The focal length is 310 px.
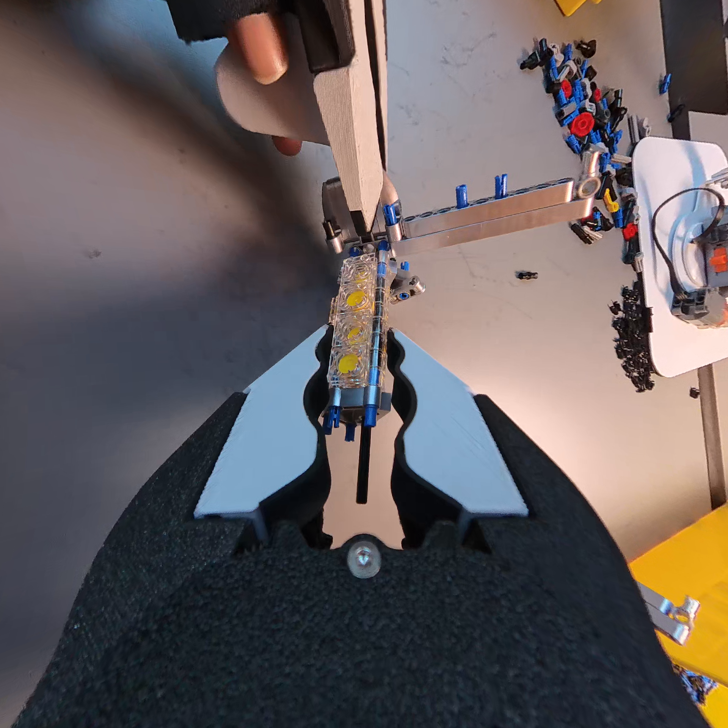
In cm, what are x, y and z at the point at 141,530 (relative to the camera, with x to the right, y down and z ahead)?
(-4.3, 3.2, 6.0)

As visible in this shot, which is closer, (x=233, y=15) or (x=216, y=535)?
(x=216, y=535)

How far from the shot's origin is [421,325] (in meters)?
0.208

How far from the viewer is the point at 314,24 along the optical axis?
0.291 ft

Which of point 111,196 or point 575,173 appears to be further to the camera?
point 575,173

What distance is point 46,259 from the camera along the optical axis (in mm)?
139

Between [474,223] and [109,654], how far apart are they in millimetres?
166

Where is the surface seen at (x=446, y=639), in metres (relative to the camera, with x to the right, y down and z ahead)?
(0.012, 0.039, 0.043)

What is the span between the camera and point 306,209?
0.179 meters

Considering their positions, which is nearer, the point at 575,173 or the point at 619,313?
the point at 575,173

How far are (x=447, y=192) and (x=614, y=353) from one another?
212 mm

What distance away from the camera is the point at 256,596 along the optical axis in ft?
0.155

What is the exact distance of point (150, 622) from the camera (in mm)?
45

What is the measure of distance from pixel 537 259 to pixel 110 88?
0.921 ft

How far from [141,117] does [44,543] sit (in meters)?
0.207

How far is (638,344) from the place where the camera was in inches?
11.24

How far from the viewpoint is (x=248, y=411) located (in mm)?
88

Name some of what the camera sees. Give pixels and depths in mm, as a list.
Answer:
- white tray (662, 189): 291 mm
- beam (488, 212): 134 mm
- motor (704, 284): 306 mm
